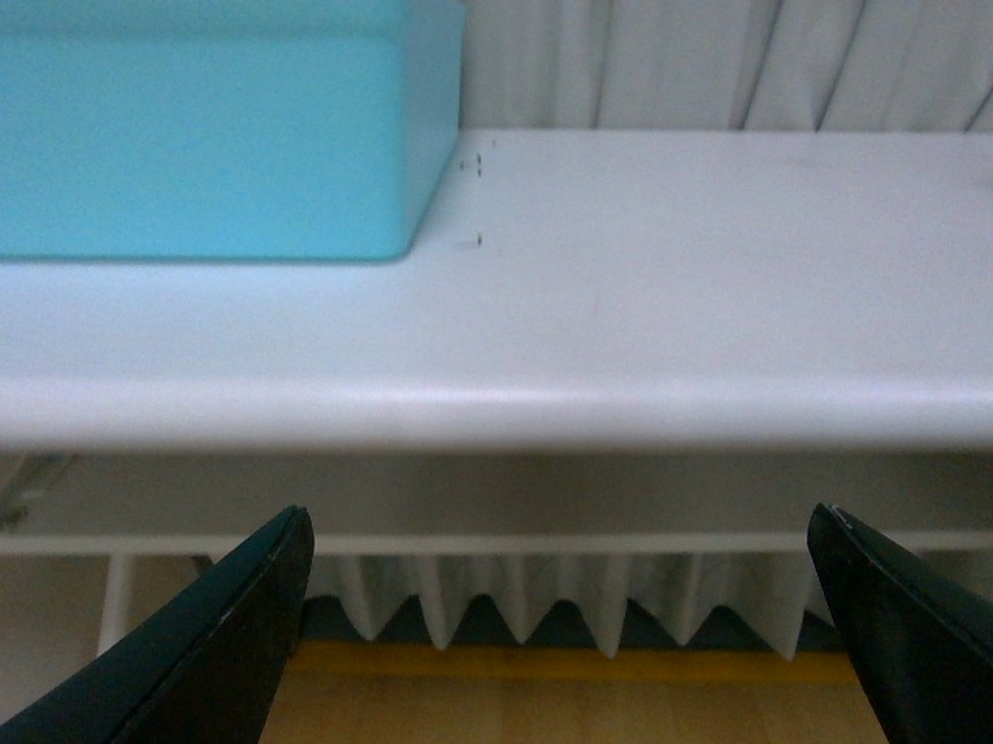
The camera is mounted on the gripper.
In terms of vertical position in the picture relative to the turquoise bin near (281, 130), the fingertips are further down.
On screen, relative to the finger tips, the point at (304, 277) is higher.
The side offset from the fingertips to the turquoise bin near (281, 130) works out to 105 mm left.
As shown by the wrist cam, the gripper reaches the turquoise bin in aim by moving up.
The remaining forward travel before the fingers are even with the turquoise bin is 220 mm.
